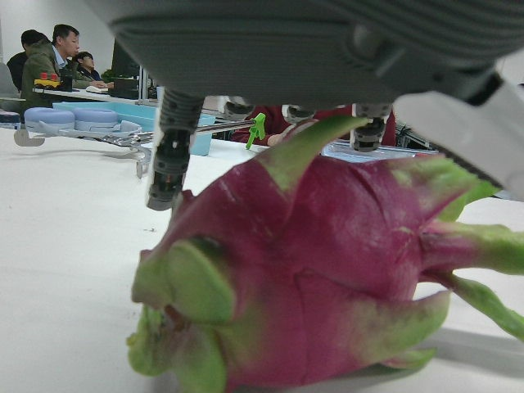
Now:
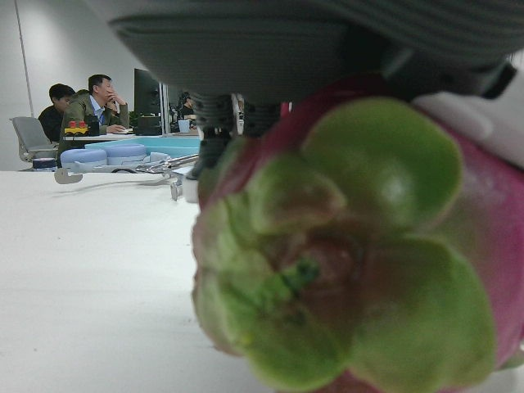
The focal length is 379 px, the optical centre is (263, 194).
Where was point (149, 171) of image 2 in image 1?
[116, 143]
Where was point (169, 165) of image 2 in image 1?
[138, 139]
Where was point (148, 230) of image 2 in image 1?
[106, 208]
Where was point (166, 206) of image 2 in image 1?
[129, 184]
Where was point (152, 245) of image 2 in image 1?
[108, 226]
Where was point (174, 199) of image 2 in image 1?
[139, 176]
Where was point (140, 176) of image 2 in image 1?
[107, 146]
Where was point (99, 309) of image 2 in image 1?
[42, 292]
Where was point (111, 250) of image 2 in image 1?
[64, 227]
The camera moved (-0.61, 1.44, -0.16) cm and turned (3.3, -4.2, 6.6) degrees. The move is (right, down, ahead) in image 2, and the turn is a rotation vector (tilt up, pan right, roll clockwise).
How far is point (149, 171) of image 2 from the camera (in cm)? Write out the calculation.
In image 1: (116, 143)
Lens distortion: small
With the camera's turn undone = (116, 143) rotated by (-3.3, 4.2, -6.6) degrees = (144, 181)
Disparity in y = 181 - 171 = 10 px
Pixels from centre = 181 - 194 = -13 px
Depth = (focal length * move down - pixels from centre * move ahead) / disparity = (379 * 1.44 - (-13) * (-0.16)) / 10 = (545.76 - 2.08) / 10 = 543.68 / 10 = 54.4 cm
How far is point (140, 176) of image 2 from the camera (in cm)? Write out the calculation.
In image 1: (107, 146)
Lens distortion: small
With the camera's turn undone = (107, 146) rotated by (-3.3, 4.2, -6.6) degrees = (136, 185)
Disparity in y = 185 - 176 = 9 px, too small to triangulate
Depth ~ 62.0 cm
